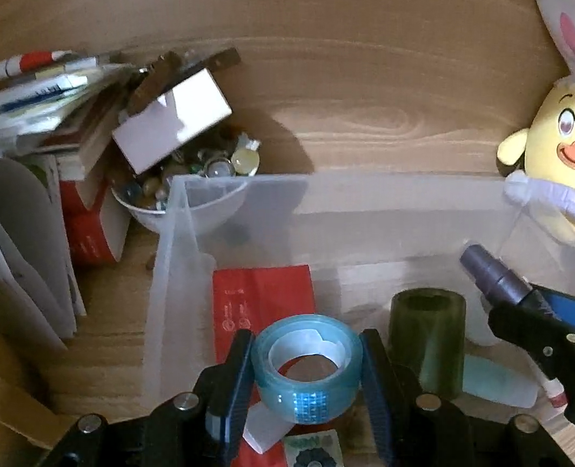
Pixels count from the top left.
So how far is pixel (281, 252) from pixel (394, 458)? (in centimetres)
About 16.3 centimetres, straight-line.

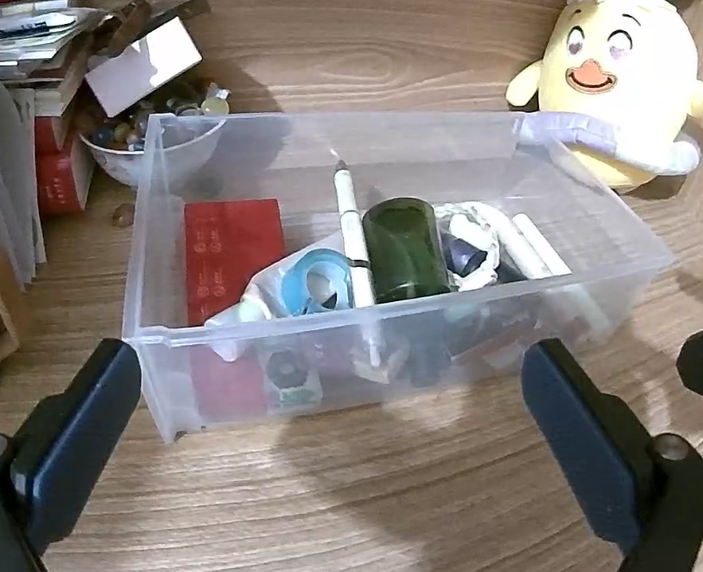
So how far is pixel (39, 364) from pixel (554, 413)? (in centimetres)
About 23.8 centimetres, straight-line.

